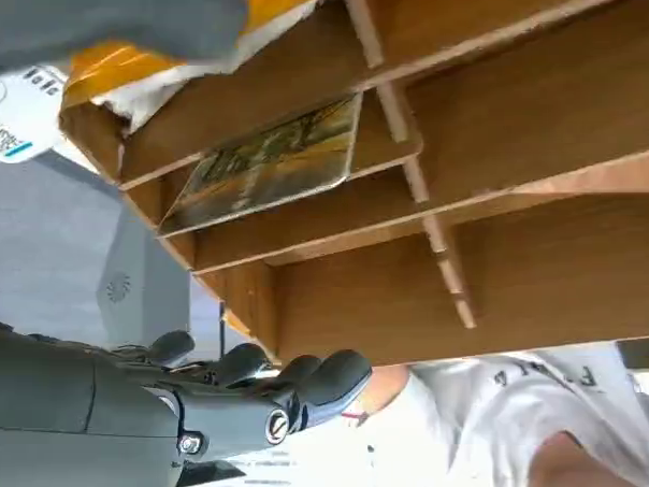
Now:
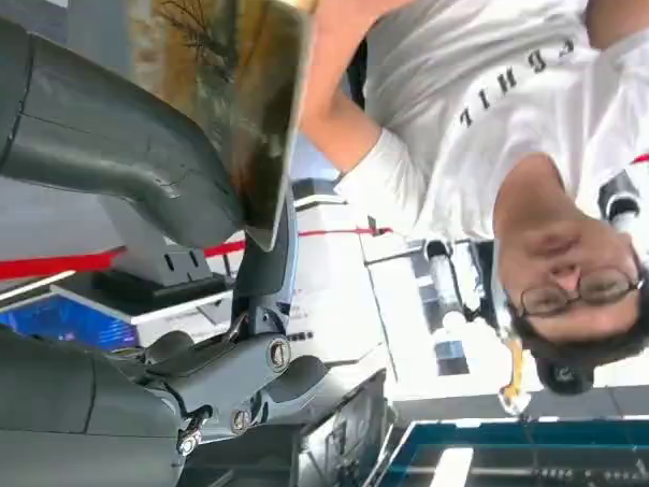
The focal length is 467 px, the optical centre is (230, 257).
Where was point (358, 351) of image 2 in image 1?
out of view
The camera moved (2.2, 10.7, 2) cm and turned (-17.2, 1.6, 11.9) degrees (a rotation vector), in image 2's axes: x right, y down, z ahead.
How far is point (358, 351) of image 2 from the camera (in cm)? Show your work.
In image 1: out of view, so can't triangulate
Depth by eye ≈ 585.9 cm
